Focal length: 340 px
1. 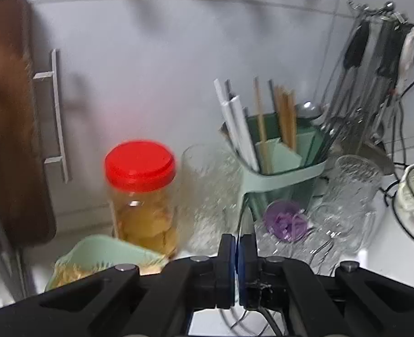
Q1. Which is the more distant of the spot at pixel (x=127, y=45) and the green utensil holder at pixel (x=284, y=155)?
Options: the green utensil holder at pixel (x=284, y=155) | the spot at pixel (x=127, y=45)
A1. the green utensil holder at pixel (x=284, y=155)

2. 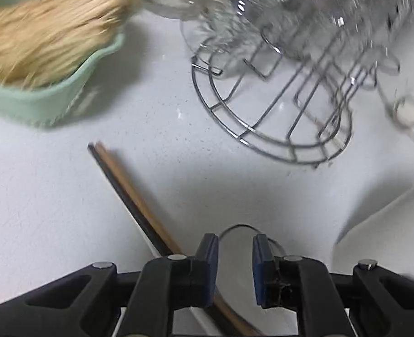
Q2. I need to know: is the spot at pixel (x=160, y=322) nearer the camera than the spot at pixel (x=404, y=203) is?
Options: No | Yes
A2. Yes

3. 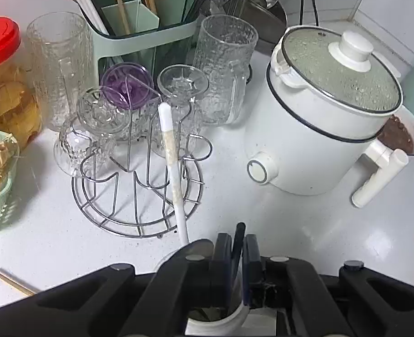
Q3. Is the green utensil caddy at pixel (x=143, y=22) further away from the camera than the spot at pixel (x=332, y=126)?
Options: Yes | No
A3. Yes

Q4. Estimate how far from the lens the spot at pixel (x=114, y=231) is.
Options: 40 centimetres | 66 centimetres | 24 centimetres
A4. 40 centimetres

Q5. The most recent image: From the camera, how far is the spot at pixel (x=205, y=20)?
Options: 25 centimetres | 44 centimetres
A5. 44 centimetres

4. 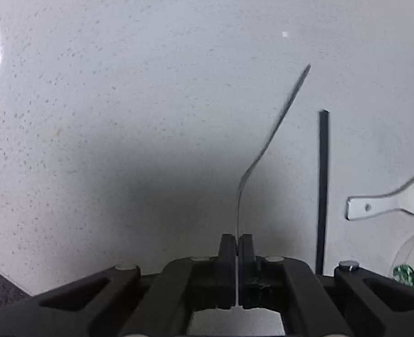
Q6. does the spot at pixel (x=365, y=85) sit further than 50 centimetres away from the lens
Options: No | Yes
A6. No

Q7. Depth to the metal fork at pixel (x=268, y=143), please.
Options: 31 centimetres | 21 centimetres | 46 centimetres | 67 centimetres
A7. 21 centimetres

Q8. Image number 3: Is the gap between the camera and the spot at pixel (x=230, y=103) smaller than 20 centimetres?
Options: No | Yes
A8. No

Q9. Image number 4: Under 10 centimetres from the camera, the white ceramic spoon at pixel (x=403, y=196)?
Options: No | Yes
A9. No

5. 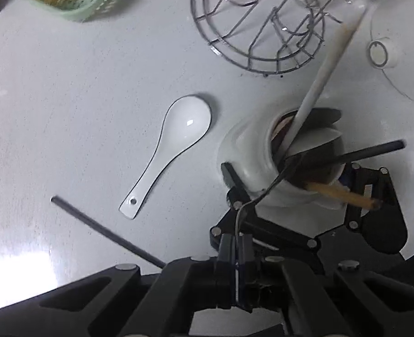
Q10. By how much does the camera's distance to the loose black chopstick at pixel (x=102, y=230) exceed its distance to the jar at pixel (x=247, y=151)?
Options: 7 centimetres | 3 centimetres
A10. 7 centimetres

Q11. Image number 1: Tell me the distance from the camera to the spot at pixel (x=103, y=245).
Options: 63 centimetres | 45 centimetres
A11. 45 centimetres

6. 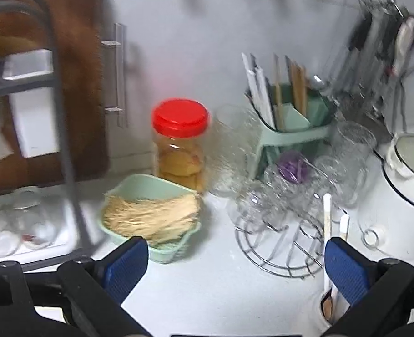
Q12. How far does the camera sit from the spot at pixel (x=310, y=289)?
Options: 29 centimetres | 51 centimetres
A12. 51 centimetres

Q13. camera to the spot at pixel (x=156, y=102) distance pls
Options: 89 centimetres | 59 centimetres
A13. 59 centimetres

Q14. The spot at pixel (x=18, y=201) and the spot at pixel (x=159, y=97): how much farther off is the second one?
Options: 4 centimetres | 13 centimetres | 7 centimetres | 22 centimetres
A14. 13 centimetres

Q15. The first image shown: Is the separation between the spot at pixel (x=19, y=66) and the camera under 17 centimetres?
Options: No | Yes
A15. No

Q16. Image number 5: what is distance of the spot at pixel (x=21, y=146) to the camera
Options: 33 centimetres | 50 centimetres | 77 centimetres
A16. 33 centimetres

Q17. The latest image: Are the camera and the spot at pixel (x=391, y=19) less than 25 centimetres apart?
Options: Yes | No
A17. No

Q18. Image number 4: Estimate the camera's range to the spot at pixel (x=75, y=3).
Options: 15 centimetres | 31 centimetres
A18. 15 centimetres

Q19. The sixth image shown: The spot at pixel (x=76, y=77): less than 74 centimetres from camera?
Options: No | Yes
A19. Yes

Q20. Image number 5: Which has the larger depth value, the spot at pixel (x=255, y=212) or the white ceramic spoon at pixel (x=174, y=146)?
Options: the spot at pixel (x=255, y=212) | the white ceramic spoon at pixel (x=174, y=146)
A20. the white ceramic spoon at pixel (x=174, y=146)

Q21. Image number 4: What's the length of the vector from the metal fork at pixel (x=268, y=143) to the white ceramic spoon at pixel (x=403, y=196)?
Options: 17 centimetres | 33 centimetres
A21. 17 centimetres

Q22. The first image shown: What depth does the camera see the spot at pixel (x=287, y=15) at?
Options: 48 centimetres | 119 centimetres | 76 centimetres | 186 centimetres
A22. 48 centimetres

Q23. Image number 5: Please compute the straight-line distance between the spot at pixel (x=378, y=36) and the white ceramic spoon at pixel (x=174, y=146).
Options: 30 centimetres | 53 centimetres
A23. 30 centimetres

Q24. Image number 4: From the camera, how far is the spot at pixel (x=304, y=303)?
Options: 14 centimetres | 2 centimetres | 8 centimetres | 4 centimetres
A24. 8 centimetres

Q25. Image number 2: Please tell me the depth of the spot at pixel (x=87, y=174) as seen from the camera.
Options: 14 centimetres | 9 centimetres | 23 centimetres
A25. 23 centimetres

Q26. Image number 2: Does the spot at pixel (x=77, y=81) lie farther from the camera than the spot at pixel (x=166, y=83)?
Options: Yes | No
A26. No

